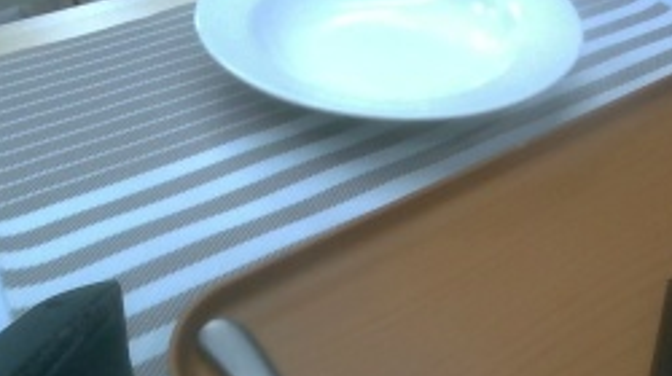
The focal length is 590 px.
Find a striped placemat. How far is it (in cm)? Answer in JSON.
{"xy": [151, 173], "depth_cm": 28.0}
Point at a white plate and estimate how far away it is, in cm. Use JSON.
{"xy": [380, 33], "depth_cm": 35.7}
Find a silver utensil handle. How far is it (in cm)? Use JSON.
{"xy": [229, 345], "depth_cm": 21.1}
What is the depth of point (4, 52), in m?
0.351
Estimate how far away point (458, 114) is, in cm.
25.7
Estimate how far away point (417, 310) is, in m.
0.226
